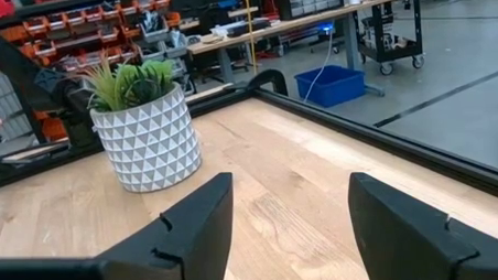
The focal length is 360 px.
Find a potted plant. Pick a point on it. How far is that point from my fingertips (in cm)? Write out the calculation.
Where the fingertips would meet: at (289, 185), depth ≈ 10.9 cm
Potted plant: at (139, 112), depth ≈ 45.4 cm
Ahead = object depth - fingertip depth = 45.4 - 10.9 = 34.5 cm
Right of the fingertips ≈ -15.8 cm
Down from the fingertips ≈ -3.3 cm
Straight-line distance = √(ahead² + right² + down²) = √(34.5² + (-15.8)² + (-3.3)²) = 38.1 cm
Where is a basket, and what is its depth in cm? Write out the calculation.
Location: (337, 86)
Edge pixels: (299, 94), (362, 76)
Apparent span = √((362 - 299)² + (94 - 76)²) = 66 px
Real span ≈ 52.7 cm
Distance = focal length × real span / apparent span = 360 × 52.7 / 66 = 287.5 cm
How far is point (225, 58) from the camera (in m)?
2.513
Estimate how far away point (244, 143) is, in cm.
58.1
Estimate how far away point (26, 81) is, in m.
0.587
